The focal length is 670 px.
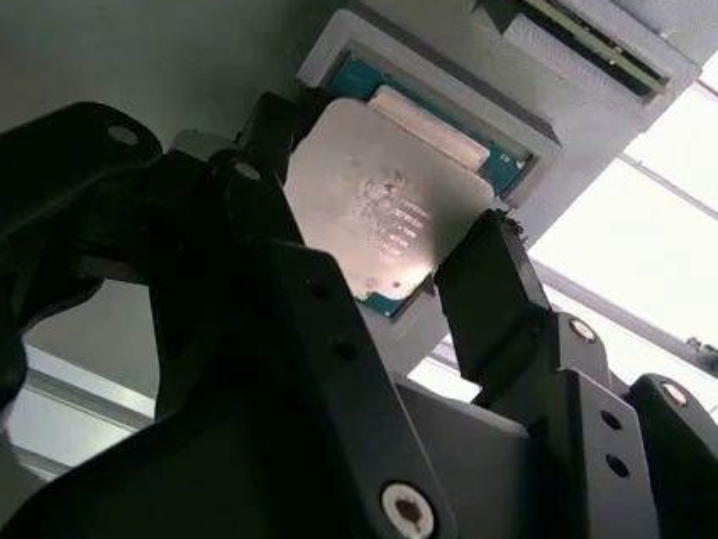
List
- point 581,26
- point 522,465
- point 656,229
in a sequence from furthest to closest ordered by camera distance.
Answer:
point 656,229, point 581,26, point 522,465

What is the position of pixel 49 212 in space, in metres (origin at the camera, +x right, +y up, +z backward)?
(-0.039, 0.007, -0.082)

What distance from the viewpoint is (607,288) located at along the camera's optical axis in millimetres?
187

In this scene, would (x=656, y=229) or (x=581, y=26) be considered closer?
(x=581, y=26)

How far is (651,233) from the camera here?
177mm

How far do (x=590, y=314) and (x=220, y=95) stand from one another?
11.8cm

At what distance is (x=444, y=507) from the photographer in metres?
0.067

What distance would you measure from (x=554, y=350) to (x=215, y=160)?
6.4cm

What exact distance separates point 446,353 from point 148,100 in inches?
4.31

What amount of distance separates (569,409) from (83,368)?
0.153 m

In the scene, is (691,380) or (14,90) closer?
(14,90)

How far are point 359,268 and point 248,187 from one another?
0.183ft

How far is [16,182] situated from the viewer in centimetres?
8.2

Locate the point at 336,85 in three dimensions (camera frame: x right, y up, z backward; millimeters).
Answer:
(-5, 37, -134)

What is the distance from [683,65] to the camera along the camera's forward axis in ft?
0.396

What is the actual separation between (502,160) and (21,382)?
0.109 m

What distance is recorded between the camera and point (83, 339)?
0.191m

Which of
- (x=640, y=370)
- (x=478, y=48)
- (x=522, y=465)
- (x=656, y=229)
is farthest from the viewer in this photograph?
(x=640, y=370)

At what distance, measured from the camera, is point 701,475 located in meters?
0.100

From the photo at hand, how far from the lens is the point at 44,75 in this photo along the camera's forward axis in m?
0.144

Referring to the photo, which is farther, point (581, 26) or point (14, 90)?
point (14, 90)

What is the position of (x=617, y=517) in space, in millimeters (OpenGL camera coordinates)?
(29, -28, -78)

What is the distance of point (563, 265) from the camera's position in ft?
0.598
